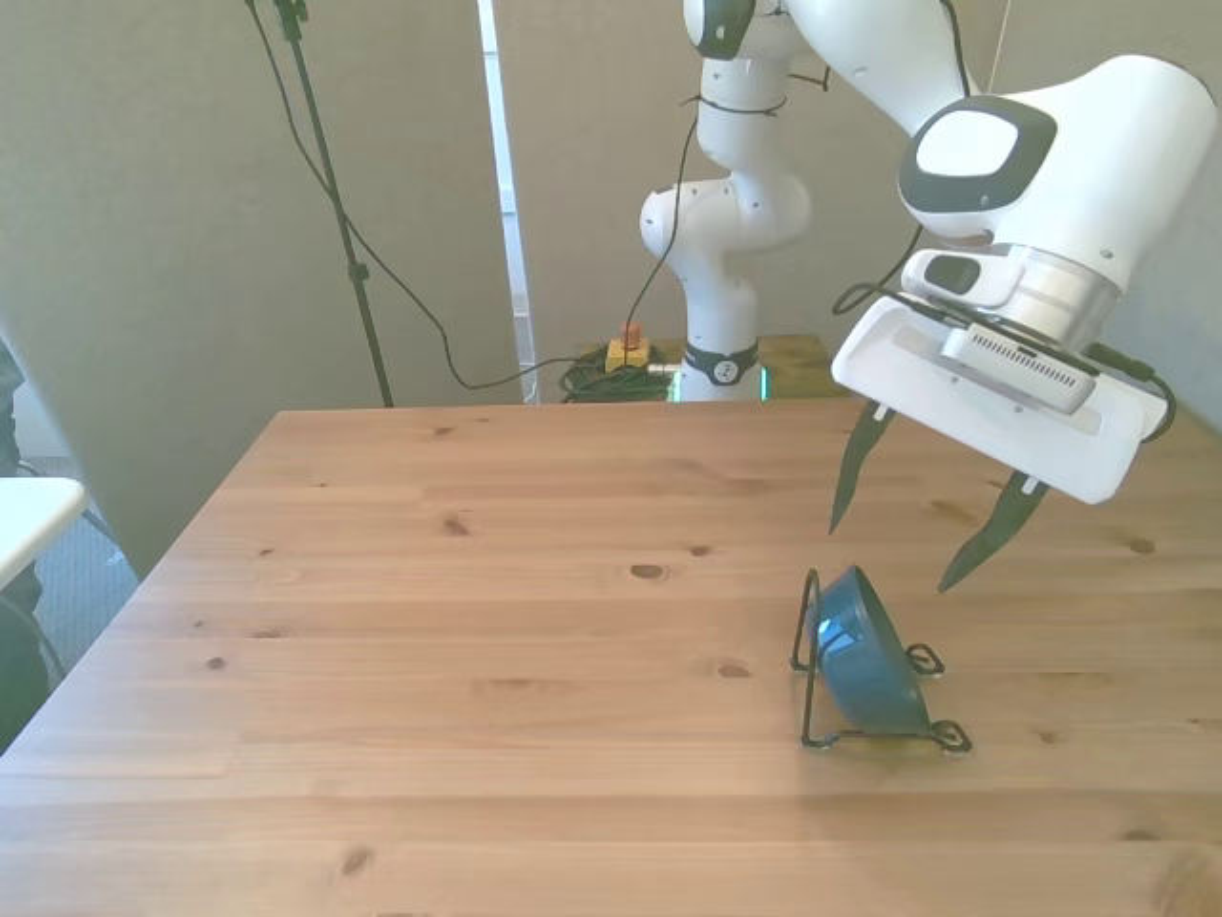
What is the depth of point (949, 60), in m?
0.634
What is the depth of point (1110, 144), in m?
0.444
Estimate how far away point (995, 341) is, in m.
0.481
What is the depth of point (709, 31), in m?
0.771
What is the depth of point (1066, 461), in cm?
48.3
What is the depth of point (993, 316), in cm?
47.5
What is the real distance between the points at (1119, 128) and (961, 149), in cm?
8.9
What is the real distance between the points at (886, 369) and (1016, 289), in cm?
9.1
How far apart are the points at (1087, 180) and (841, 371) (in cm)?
18.0
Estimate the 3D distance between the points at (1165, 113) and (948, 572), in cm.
30.7
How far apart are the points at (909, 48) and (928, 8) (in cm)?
3.1
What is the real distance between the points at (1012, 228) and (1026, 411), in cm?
11.9
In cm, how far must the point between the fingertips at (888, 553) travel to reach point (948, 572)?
4.1
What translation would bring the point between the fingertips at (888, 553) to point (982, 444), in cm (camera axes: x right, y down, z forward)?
4.8, -7.8, -3.9
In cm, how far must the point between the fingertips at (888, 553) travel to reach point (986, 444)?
10.1
